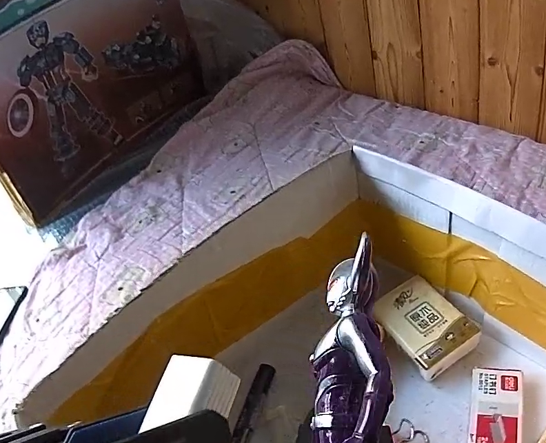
Question: How far does the point at 162,441 lie from the point of view of this shot?
Answer: The camera is 12.6 centimetres from the point at 162,441.

Question: Estimate the distance from the camera to the point at 214,198.
Answer: 54.8 centimetres, roughly.

Question: I'm trying to figure out if the point at 352,309 or the point at 279,280 is closer to the camera. Which?
Answer: I'd say the point at 352,309.

Question: Give me the range from the camera to the point at 136,21.
Answer: Around 70.6 centimetres.

Question: Of the point at 31,160 and the point at 143,47, is the latter farther from the camera?
Answer: Yes.

Question: In the actual world, the point at 279,280 is how far from the point at 31,160?
Answer: Roughly 53.3 centimetres in a straight line.

